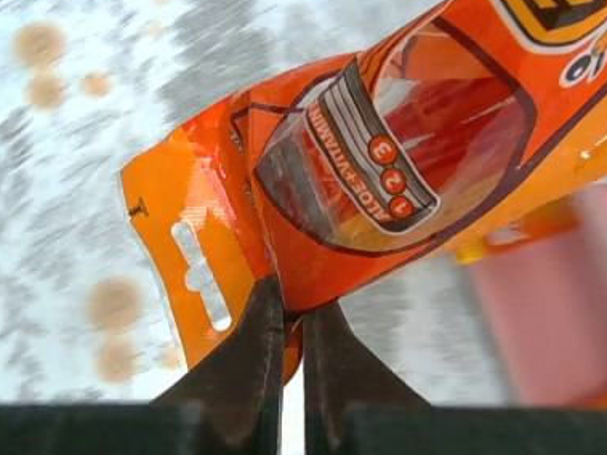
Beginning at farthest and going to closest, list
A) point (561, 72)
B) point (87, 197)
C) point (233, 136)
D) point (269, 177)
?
point (87, 197) > point (233, 136) > point (269, 177) > point (561, 72)

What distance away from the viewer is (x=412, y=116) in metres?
0.103

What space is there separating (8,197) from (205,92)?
172 mm

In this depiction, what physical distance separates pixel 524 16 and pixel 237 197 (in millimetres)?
76

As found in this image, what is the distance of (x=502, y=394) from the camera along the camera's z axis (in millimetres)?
507

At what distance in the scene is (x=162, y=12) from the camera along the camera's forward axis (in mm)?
520

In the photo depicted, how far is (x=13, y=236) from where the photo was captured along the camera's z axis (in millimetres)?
463

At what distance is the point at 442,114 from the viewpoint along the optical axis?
0.101m

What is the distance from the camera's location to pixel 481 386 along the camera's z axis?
50.6 cm

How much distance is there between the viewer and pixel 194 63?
0.516 metres

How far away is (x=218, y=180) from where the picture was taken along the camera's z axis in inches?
5.83

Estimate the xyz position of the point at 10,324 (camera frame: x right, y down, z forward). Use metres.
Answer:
(-0.210, 0.069, 0.451)

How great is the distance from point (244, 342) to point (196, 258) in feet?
0.171

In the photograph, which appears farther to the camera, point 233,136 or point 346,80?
point 233,136

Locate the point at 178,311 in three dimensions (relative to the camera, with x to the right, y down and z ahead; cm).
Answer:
(-3.0, 2.0, 15.3)

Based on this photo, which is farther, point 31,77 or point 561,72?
point 31,77

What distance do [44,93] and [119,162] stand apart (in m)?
0.081

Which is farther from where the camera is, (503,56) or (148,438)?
(503,56)

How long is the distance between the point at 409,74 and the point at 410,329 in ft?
1.386

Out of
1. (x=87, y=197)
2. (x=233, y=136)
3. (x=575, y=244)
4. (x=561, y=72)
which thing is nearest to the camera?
(x=561, y=72)

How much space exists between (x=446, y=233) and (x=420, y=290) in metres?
0.415

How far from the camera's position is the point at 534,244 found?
1.660 feet

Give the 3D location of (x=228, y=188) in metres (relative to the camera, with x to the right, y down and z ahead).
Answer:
(-0.018, -0.009, 0.147)
